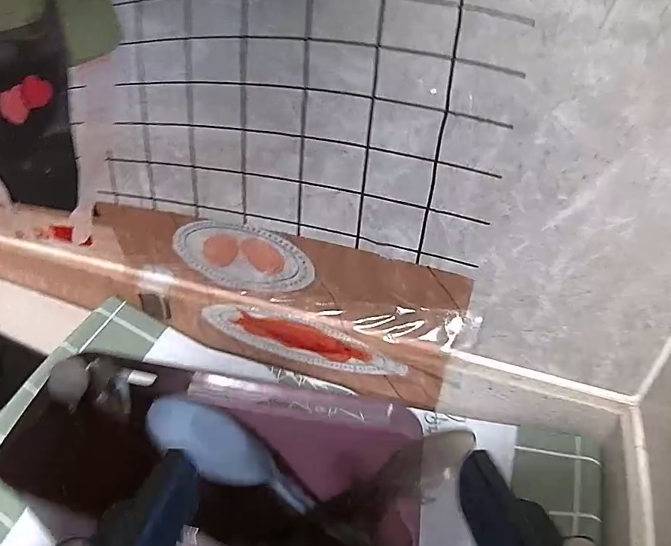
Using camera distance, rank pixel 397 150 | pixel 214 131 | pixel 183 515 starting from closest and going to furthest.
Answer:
pixel 183 515
pixel 397 150
pixel 214 131

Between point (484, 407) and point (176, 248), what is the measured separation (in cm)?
26.3

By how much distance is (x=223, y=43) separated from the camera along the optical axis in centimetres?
25.5

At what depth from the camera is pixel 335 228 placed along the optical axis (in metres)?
0.300

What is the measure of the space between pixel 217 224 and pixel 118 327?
132mm

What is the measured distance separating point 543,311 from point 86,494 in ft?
0.906

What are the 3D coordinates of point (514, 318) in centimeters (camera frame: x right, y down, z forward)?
(11.8, 2.8, 28.9)

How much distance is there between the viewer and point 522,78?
0.215 metres

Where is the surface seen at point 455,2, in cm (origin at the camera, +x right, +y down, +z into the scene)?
(6.1, -14.2, 20.6)

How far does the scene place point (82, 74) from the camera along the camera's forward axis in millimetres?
292

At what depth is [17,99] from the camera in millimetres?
322

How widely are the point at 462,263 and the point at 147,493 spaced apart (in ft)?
0.770

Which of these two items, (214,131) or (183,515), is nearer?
(183,515)

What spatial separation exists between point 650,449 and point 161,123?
0.398 m

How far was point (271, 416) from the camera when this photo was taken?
203mm

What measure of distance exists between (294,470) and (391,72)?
0.210m

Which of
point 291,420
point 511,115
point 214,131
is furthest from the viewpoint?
point 214,131

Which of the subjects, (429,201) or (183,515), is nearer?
(183,515)

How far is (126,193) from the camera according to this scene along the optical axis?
33.9cm

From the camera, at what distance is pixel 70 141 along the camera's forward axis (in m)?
0.329

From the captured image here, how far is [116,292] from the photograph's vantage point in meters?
0.385

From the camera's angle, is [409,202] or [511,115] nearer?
[511,115]

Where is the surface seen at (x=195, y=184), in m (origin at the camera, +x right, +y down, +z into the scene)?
(-0.099, -0.065, 0.316)
